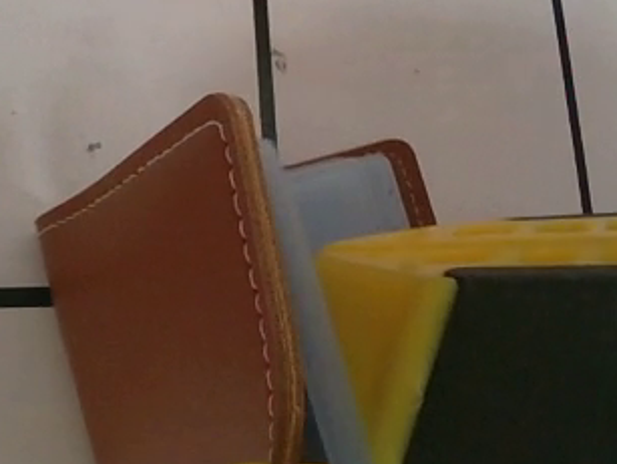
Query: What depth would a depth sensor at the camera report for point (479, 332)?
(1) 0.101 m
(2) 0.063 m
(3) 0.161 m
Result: 1
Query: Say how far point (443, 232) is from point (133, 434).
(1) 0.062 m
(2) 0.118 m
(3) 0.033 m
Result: 1
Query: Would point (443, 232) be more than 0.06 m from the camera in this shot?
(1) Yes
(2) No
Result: 1
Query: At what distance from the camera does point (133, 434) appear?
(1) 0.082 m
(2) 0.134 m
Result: 2
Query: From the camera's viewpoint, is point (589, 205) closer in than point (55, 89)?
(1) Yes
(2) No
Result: 2
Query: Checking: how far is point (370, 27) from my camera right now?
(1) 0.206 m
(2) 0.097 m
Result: 1
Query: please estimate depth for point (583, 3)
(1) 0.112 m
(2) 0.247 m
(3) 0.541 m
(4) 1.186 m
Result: 2
